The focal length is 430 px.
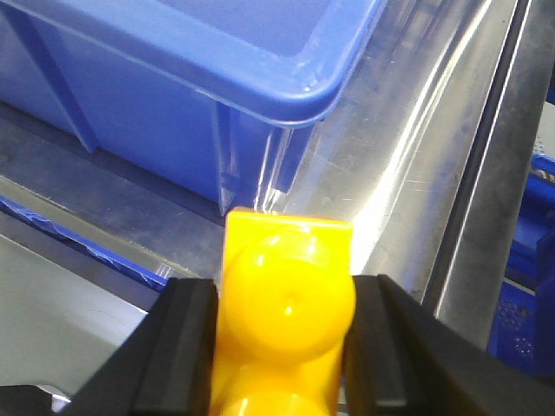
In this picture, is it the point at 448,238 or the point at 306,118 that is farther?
the point at 448,238

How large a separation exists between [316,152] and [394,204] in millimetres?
69

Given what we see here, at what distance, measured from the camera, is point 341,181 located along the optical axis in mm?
318

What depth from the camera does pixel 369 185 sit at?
0.32 m

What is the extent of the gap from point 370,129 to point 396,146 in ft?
0.08

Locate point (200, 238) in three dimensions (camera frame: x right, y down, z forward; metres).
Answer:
(-0.052, 0.027, 0.274)

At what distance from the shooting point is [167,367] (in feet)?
0.26

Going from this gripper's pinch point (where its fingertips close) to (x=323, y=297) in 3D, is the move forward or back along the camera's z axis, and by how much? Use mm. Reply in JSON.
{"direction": "back", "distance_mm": 20}

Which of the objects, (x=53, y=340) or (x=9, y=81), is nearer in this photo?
(x=9, y=81)

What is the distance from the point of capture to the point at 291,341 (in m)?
0.10

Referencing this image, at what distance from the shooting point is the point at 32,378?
0.92 meters

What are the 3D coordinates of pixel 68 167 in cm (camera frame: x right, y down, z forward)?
(-13.9, -1.9, 28.1)

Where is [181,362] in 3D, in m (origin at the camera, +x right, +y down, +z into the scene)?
(-0.019, 0.031, 0.081)

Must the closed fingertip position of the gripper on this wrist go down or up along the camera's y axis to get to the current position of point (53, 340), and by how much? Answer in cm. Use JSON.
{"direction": "down", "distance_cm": 28.4}

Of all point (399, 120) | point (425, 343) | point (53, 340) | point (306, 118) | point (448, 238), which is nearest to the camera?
point (425, 343)

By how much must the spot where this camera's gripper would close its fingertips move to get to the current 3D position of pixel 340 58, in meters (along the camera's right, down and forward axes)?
(0.021, -0.080, 0.035)

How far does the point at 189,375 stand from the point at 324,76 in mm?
109

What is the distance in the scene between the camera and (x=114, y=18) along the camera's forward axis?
0.14 meters

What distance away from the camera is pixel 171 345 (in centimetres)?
8.5

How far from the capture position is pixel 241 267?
0.10 metres

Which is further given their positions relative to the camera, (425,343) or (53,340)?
(53,340)

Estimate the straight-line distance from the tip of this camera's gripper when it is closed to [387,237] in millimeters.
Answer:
195

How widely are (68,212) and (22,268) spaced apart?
870 mm

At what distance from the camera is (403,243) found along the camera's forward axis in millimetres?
300

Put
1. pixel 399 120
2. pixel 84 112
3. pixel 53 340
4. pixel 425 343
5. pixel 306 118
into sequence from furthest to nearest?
pixel 53 340
pixel 399 120
pixel 84 112
pixel 306 118
pixel 425 343

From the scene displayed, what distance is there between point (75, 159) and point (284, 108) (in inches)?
7.55

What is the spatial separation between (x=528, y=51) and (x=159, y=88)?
1.101 feet
